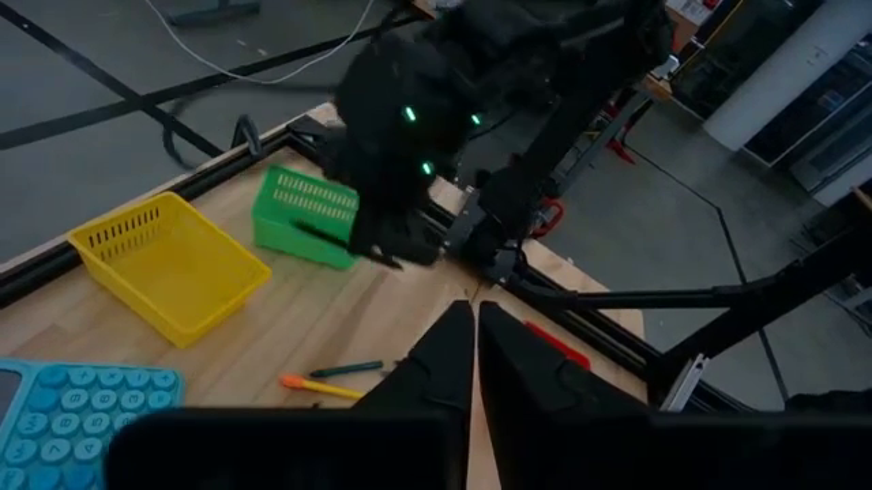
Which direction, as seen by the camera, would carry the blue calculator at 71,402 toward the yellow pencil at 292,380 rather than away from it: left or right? right
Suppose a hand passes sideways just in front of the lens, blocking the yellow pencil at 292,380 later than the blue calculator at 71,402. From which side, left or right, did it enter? left
